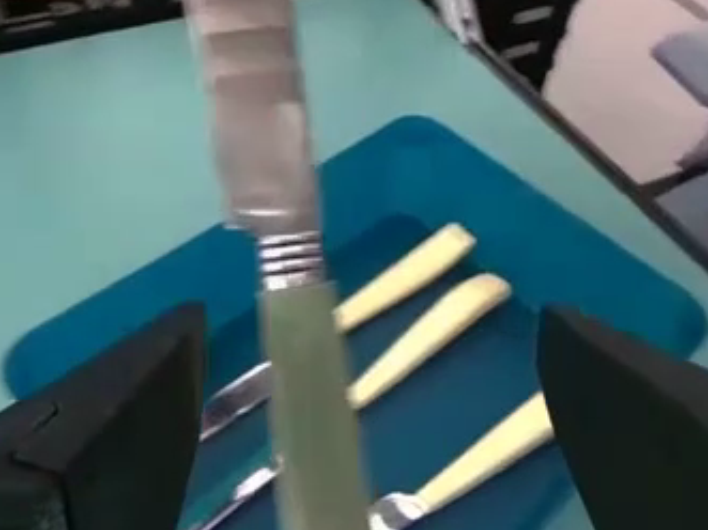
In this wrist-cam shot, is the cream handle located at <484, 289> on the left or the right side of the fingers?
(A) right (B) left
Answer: (A) right
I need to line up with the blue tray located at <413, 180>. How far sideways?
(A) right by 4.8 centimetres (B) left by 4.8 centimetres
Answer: (A) right by 4.8 centimetres
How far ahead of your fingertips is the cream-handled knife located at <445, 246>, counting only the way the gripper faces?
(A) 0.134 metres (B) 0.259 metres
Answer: (B) 0.259 metres
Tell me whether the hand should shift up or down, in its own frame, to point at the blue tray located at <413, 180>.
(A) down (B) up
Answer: (A) down
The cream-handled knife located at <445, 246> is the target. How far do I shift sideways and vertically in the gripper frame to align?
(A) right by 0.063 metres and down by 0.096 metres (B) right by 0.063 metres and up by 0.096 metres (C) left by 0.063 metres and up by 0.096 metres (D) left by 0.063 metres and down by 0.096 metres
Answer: (A) right by 0.063 metres and down by 0.096 metres
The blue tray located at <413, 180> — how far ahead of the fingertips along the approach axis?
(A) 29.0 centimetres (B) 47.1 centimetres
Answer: (A) 29.0 centimetres
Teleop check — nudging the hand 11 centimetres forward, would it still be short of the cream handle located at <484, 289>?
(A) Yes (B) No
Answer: (A) Yes
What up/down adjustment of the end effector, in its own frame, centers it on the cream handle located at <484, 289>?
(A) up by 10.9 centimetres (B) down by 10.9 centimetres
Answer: (B) down by 10.9 centimetres
